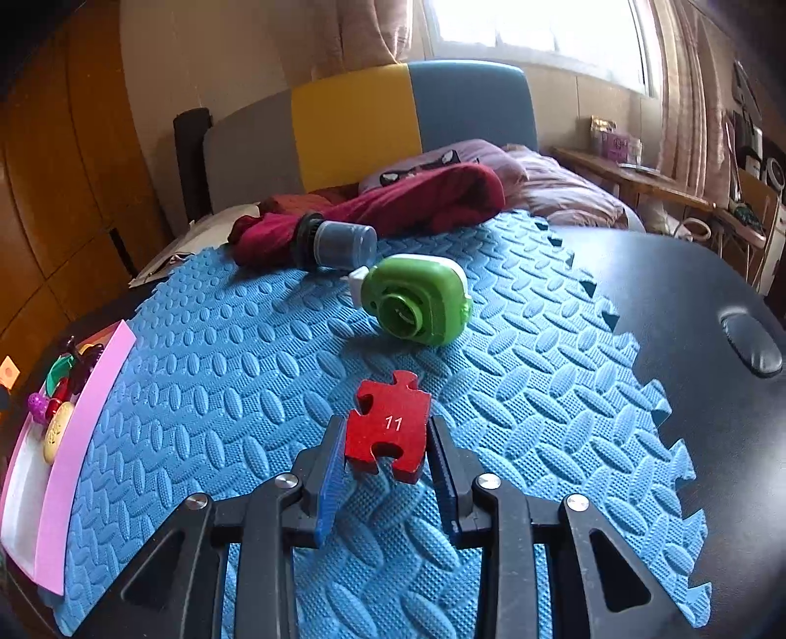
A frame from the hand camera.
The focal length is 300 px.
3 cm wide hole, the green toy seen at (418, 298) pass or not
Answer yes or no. no
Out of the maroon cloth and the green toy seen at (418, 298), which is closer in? the green toy
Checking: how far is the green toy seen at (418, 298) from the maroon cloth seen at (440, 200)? 17.3 cm
